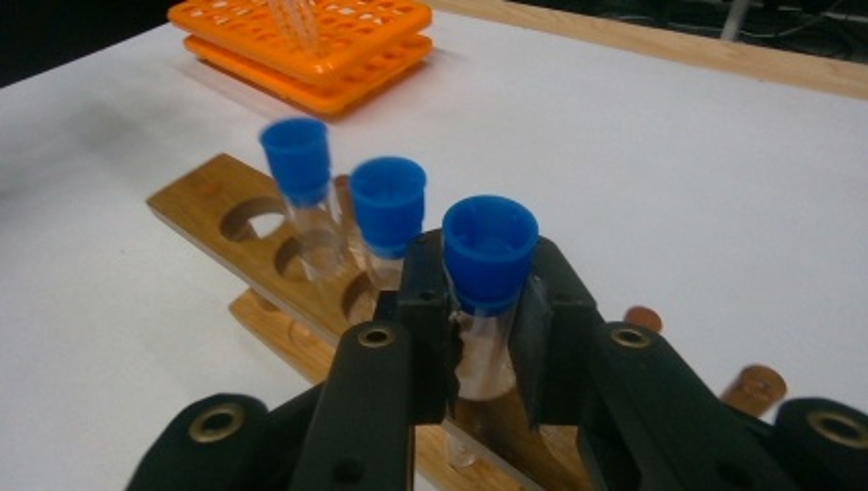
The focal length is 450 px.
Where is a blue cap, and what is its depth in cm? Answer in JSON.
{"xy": [387, 181], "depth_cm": 8.1}
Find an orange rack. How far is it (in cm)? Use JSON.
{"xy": [371, 46], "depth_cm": 32.7}
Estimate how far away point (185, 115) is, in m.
0.38
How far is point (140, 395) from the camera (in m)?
0.21
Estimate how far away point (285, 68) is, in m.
0.33
